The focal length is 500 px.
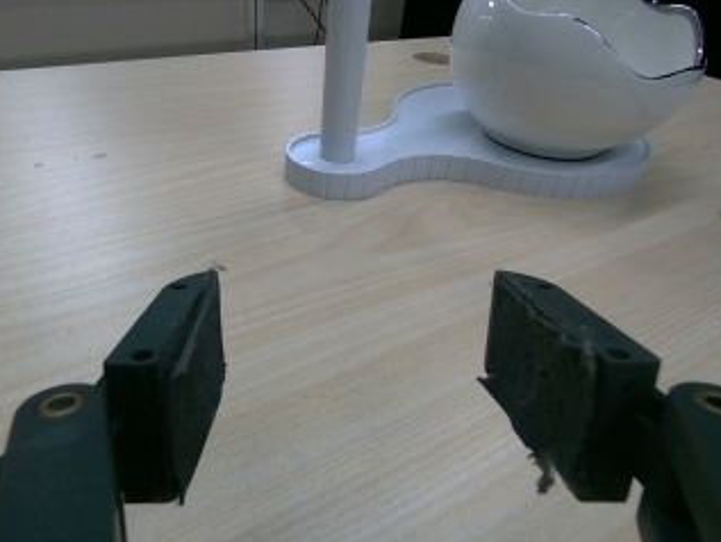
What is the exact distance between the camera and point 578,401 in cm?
7.8

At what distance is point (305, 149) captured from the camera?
0.283 m

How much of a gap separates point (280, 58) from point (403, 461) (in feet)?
1.449

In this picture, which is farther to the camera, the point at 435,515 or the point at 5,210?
the point at 5,210

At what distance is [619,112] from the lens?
0.258 metres

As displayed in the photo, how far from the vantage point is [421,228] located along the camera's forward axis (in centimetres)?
25.0

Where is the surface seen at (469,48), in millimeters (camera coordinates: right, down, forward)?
(60, -123, 279)

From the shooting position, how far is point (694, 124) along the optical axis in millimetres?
429

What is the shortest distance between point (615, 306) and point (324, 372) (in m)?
0.130

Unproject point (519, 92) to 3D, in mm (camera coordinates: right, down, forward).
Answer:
(82, -93, 265)

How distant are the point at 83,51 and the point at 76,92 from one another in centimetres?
128.9

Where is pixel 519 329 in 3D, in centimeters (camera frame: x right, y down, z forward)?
(3.0, 1.1, 9.6)

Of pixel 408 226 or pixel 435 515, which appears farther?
pixel 408 226

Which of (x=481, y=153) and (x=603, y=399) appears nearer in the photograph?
(x=603, y=399)

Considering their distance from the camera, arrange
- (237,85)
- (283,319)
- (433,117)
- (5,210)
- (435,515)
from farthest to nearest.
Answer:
(237,85) > (433,117) > (5,210) > (283,319) > (435,515)

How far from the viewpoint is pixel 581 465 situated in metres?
0.078

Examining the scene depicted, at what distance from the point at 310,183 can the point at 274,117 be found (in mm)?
118

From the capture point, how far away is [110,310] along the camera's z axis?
7.00 inches

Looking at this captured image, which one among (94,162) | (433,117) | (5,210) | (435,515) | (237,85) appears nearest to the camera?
(435,515)

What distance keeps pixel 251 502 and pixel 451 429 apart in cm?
6.4

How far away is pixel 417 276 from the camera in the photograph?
217 millimetres

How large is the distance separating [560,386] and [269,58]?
475 mm

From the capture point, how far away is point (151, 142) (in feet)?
0.980
